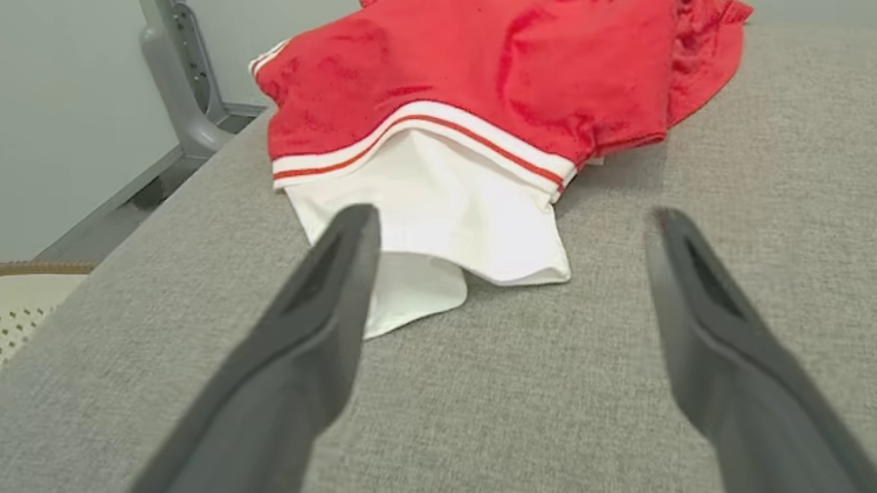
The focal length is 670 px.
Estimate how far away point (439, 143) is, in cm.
29.5
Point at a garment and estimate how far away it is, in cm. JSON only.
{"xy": [483, 81], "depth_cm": 31.4}
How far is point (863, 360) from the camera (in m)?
0.23
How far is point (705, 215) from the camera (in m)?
0.29
